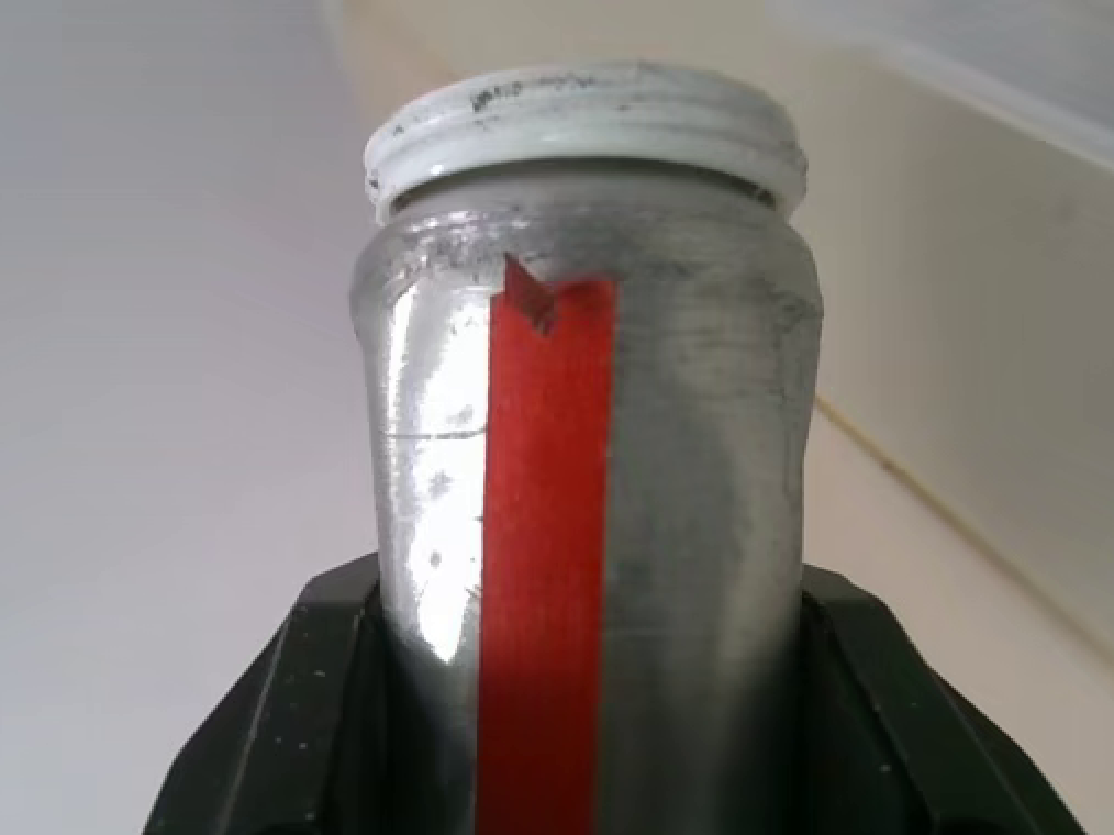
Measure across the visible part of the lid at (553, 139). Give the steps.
Actual span ≈ 3.6 cm
Edge pixels: (367, 143), (793, 136)
Apparent span = sqrt((793 - 367)^2 + (143 - 136)^2) = 426 px
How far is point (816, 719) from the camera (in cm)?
7.2
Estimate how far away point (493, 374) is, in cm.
6.7
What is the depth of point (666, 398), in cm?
6.5
